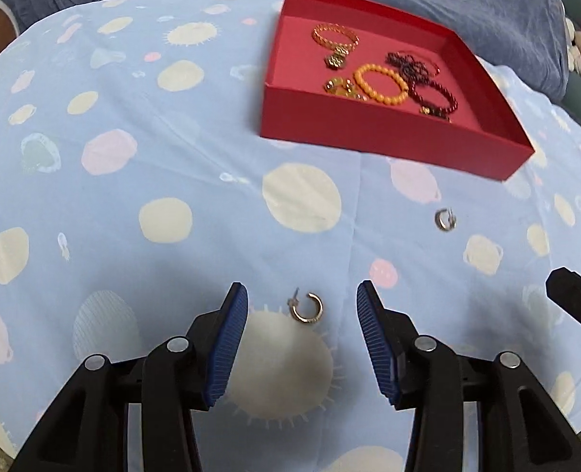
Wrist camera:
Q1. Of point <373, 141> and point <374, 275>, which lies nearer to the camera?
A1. point <374, 275>

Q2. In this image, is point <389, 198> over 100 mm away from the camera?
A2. Yes

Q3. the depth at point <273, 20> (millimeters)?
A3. 300

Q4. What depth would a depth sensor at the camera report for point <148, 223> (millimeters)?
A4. 166

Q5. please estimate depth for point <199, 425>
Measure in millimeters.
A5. 124

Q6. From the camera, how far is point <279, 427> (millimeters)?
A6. 130

